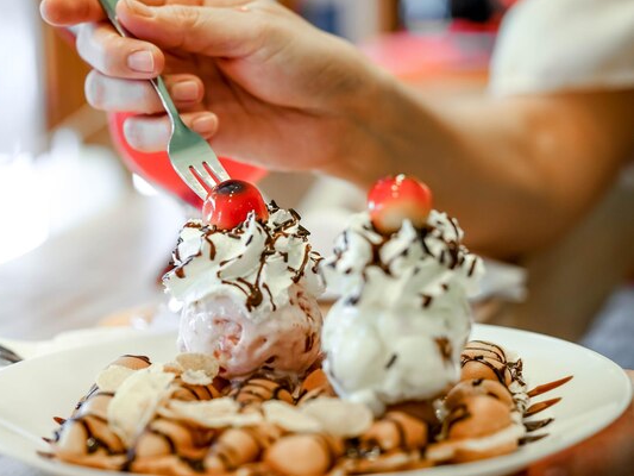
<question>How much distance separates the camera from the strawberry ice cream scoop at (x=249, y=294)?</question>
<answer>59.5 centimeters</answer>
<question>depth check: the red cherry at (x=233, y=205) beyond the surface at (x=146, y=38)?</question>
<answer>No</answer>
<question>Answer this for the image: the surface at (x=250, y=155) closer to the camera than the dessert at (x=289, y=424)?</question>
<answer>No</answer>
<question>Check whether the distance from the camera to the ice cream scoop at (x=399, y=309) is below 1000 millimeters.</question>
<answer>Yes</answer>
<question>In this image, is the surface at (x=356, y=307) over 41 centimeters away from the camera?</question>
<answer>Yes</answer>
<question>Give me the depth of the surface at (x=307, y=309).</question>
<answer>61.7 centimeters</answer>
